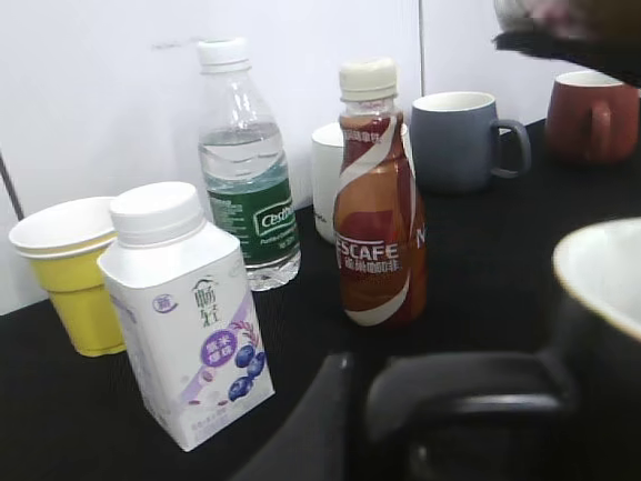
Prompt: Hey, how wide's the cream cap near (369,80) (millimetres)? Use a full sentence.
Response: Measured across, the cream cap near (369,80) comes to 20 mm.

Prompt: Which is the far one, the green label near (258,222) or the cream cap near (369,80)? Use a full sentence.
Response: Depth comparison of the green label near (258,222) and the cream cap near (369,80): the farther is the green label.

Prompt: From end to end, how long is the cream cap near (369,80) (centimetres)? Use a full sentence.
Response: Along its longest axis, the cream cap near (369,80) measures 3.1 cm.

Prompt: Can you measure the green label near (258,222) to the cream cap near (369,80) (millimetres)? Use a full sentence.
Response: The 3D distance between the green label near (258,222) and the cream cap near (369,80) comes to 134 mm.

